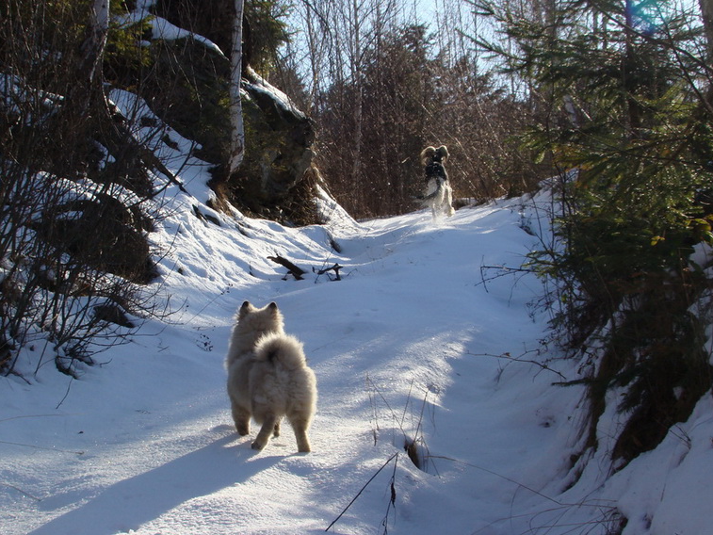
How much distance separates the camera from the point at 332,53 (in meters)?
29.8

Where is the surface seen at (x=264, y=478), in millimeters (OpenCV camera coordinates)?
(-617, 1406, 4218)

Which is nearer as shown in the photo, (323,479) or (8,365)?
(323,479)

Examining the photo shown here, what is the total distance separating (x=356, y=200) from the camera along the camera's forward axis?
2739cm

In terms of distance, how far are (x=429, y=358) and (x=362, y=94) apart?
2543cm

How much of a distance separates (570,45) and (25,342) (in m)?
4.99

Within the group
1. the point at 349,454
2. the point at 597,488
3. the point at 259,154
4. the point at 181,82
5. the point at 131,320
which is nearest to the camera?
the point at 597,488

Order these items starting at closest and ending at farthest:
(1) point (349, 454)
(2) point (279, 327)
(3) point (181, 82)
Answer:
(1) point (349, 454), (2) point (279, 327), (3) point (181, 82)

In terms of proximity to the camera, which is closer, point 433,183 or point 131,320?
point 131,320

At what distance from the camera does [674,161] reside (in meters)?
3.83

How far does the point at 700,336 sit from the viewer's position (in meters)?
3.66

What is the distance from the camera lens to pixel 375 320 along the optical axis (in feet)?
28.2

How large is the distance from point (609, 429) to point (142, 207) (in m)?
5.23

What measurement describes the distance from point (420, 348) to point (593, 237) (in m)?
3.40

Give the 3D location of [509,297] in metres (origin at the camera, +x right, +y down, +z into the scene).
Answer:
(2.58, 0.51, 10.87)

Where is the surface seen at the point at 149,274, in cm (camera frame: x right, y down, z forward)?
(-300, 10, 920)

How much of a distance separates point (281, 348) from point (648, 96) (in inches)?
127

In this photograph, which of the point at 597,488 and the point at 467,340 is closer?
the point at 597,488

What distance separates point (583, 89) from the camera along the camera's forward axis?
15.4ft

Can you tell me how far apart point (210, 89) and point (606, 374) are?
39.1ft

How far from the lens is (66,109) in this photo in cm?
544

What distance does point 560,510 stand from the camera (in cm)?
393

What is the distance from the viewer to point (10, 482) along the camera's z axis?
3.90 meters
